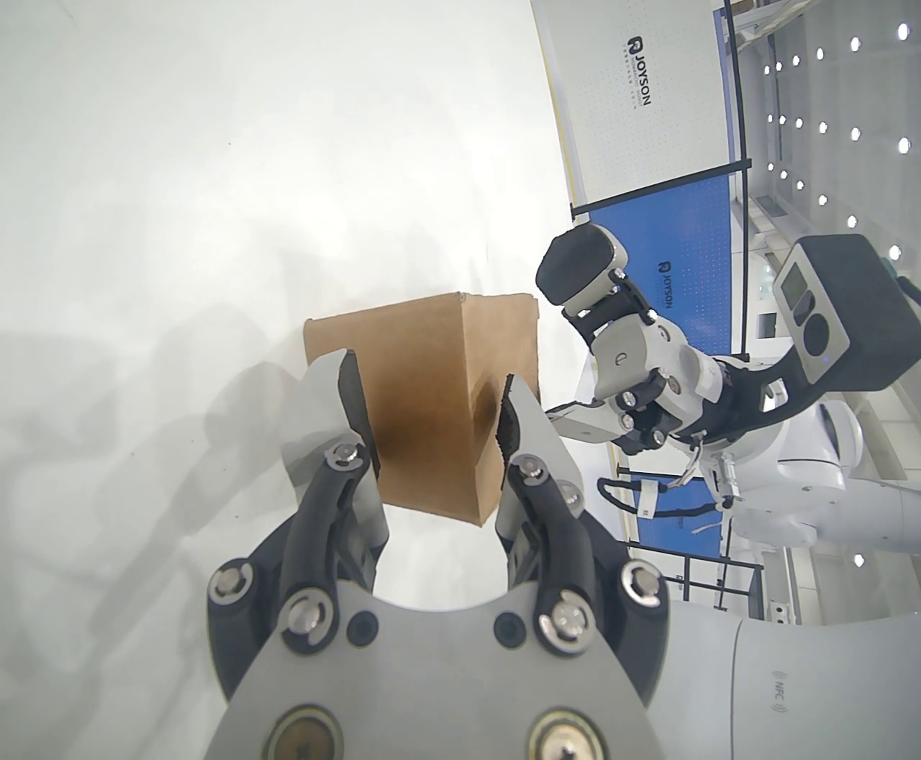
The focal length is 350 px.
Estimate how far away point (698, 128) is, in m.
2.02
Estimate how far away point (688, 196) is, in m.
2.26
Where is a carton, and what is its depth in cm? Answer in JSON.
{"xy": [425, 375], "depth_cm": 12.0}
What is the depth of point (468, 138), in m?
0.28
